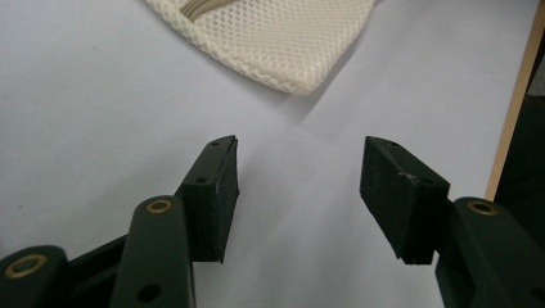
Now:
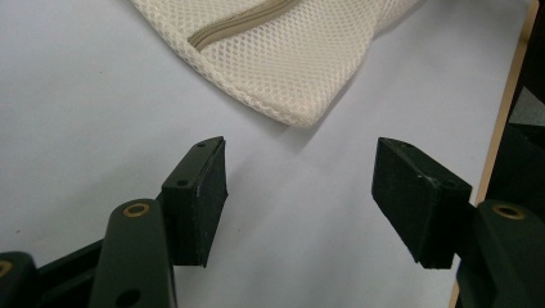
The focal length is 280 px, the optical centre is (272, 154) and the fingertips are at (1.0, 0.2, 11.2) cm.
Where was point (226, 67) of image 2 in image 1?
[221, 36]
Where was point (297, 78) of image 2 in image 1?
[296, 44]
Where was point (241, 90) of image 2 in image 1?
[237, 59]
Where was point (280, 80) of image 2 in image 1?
[278, 47]
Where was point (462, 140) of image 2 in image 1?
[477, 105]
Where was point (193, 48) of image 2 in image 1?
[186, 18]
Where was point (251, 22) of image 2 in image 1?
out of view
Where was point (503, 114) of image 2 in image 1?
[523, 78]
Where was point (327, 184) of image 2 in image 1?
[331, 153]
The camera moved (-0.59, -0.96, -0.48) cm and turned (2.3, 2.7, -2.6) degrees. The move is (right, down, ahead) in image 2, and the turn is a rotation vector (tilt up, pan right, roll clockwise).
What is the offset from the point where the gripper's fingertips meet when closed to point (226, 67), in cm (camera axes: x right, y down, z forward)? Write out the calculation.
Same point in image 1: (221, 36)
Lens distortion: small
Corrected for the turn = (221, 36) rotated by (-2.3, -2.7, 2.6) degrees = (213, 46)
Disparity in y = 46 − 67 = -21 px
Pixels from centre = 46 − 154 = -108 px
Depth = (focal length × move down − pixels from centre × move ahead) ÷ disparity = (280 × (-0.96) − (-108) × (-0.48)) ÷ (-21) = (-268.8 − 51.84) ÷ (-21) = -320.64 ÷ (-21) = 15.3 cm
Right of the camera = (x − centre x) × depth ÷ focal length = (226 − 272) × 15.3 ÷ 280 = -2.5 cm
Down from the camera = (y − centre y) × depth ÷ focal length = (67 − 154) × 15.3 ÷ 280 = -4.8 cm
Offset = (right, down, depth) − fingertips = (-2.5, -4.8, 15.3) − (1.0, 0.2, 11.2) = (-3.5, -5.0, 4.1) cm
Between the fingers? no
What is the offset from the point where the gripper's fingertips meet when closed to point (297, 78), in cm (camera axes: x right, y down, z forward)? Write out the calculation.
Same point in image 1: (296, 44)
Lens distortion: small
Corrected for the turn = (296, 44) rotated by (-2.3, -2.7, 2.6) degrees = (287, 58)
Disparity in y = 58 − 78 = -20 px
Pixels from centre = 58 − 154 = -96 px
Depth = (focal length × move down − pixels from centre × move ahead) ÷ disparity = (280 × (-0.96) − (-96) × (-0.48)) ÷ (-20) = (-268.8 − 46.08) ÷ (-20) = -314.88 ÷ (-20) = 15.7 cm
Right of the camera = (x − centre x) × depth ÷ focal length = (297 − 272) × 15.7 ÷ 280 = 1.4 cm
Down from the camera = (y − centre y) × depth ÷ focal length = (78 − 154) × 15.7 ÷ 280 = -4.3 cm
Offset = (right, down, depth) − fingertips = (1.4, -4.3, 15.7) − (1.0, 0.2, 11.2) = (0.4, -4.5, 4.5) cm
Between the fingers? no
